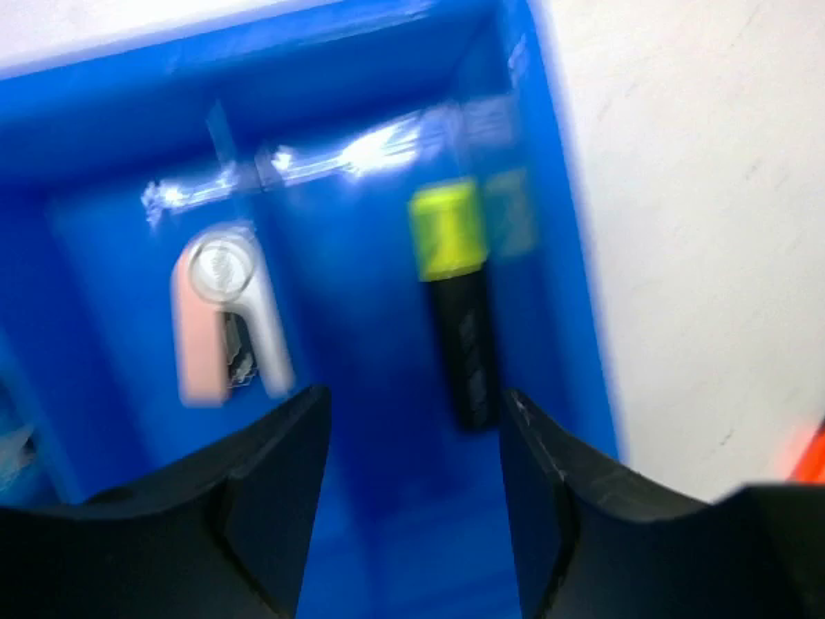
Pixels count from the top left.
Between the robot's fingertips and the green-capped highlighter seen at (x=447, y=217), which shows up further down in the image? the robot's fingertips
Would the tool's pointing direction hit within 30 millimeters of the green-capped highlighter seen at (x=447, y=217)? yes
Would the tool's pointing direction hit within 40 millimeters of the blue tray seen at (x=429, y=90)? yes
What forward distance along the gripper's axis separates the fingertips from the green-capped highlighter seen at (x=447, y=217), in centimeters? around 8.5 centimeters
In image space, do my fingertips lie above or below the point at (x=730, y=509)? above
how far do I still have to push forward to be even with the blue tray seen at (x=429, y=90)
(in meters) around 0.122 meters
